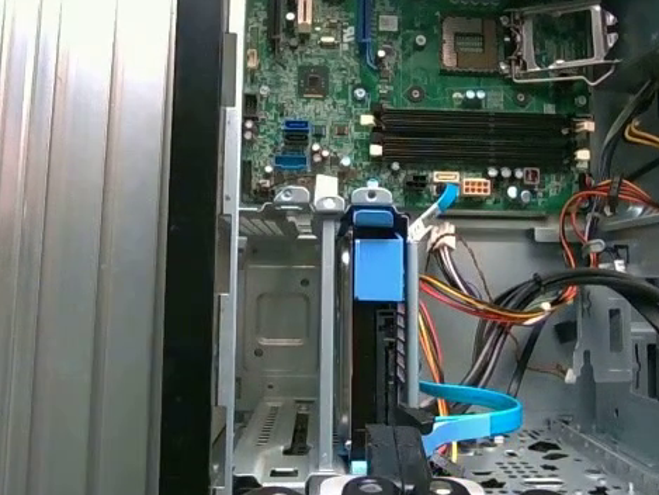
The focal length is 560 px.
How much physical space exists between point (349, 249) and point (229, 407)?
0.083 meters

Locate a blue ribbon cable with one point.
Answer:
[477, 418]

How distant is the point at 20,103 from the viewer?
0.401m

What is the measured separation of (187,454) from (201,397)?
22 mm

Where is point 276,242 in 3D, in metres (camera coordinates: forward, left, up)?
(0.394, 0.037, 0.004)

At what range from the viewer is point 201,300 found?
0.219 m

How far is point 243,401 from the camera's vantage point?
15.24 inches

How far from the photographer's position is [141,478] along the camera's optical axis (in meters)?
0.386

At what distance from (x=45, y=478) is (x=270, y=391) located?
0.163 metres

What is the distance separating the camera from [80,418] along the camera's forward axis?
1.273 feet

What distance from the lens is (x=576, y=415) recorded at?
15.42 inches

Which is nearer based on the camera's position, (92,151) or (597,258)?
(597,258)

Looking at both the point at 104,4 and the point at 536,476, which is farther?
the point at 104,4

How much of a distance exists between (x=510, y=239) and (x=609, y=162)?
86 mm

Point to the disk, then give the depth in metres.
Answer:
[374,352], 0.241 metres

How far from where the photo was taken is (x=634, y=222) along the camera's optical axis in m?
0.324

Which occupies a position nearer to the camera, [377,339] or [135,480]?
[377,339]

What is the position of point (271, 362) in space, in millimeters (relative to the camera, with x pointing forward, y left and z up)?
(390, 40, -79)

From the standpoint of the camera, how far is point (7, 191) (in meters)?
0.397
